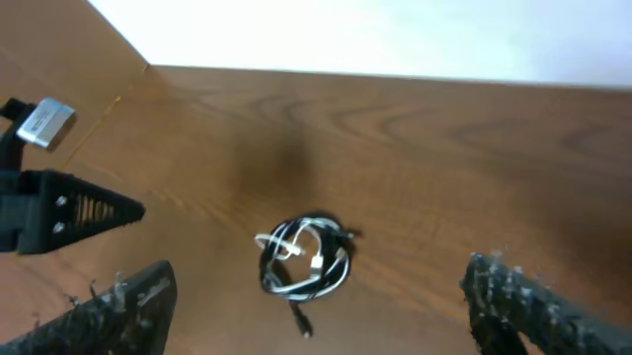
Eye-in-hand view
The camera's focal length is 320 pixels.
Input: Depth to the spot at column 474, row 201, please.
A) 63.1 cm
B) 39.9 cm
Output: B
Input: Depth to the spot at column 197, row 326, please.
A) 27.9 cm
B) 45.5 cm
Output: B
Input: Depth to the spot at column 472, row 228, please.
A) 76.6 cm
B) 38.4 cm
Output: B
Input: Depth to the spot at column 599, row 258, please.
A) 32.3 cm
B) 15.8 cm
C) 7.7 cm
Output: A
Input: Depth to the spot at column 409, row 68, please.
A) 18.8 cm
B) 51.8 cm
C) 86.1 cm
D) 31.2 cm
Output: B
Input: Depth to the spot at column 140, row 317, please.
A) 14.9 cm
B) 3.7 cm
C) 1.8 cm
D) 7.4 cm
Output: D
